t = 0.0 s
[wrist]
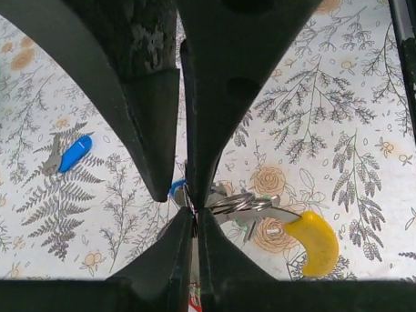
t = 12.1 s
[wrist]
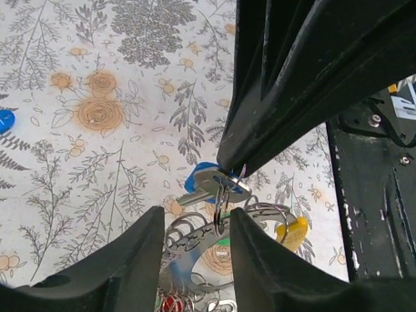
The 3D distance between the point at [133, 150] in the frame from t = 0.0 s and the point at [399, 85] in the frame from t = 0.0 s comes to 10.9 inches.
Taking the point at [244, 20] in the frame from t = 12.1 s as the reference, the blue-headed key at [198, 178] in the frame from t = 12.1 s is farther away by 0.9 inches.
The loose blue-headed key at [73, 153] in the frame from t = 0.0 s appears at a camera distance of 14.6 inches.
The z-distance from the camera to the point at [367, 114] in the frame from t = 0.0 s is 11.9 inches.
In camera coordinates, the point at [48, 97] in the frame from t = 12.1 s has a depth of 13.1 inches.
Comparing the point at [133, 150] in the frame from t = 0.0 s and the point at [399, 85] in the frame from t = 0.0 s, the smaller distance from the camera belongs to the point at [133, 150] in the frame from t = 0.0 s.
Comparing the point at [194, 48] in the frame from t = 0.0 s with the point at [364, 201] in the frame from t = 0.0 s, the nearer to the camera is the point at [194, 48] in the frame from t = 0.0 s.
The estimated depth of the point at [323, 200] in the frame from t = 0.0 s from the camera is 10.9 inches.
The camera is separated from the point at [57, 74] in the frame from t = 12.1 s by 13.8 inches.
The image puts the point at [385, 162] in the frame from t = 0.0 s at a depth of 10.9 inches.
